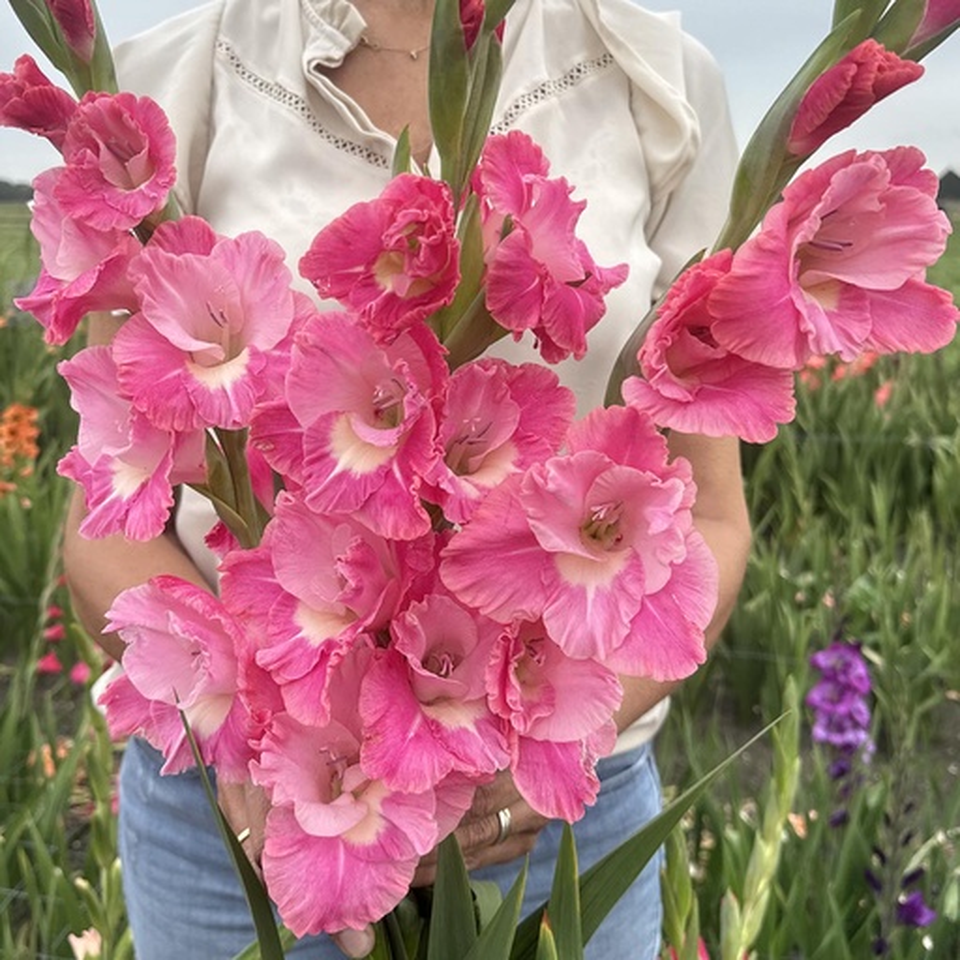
Input: So how far away from us is the pink gladiolus flower at (338, 822) in this picture (centimetres)?
Output: 89.5
Input: Determine the length of the pink gladiolus flower at (338, 822). [centimetres]
Output: 13.0
